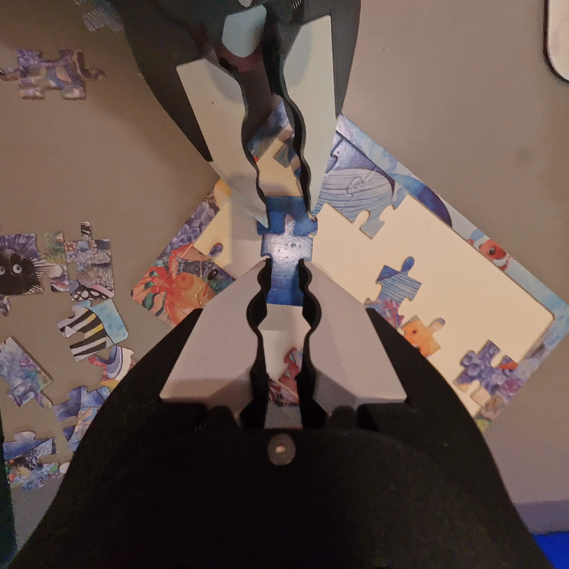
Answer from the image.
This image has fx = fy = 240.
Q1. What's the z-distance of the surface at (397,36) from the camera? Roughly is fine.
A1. 19 cm.

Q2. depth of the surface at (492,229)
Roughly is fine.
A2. 20 cm.

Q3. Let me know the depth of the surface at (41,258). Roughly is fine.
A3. 19 cm.

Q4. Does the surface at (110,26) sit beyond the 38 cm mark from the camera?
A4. Nope.

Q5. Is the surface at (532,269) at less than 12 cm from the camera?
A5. Nope.

